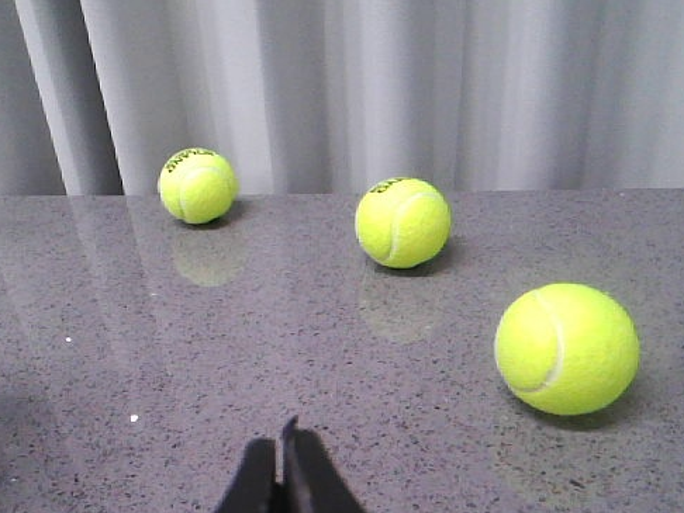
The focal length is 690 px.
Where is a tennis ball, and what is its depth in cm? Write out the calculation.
Position in the image: (565, 340)
Edges: (545, 285), (587, 412)
Apparent size = √((587 - 545)² + (412 - 285)²) = 134 px
Actual size ≈ 6.3 cm
Depth = focal length × actual size / apparent size = 690 × 6.3 / 134 = 32.4 cm
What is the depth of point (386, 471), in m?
0.328
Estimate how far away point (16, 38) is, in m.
0.675
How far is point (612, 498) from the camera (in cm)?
30.2
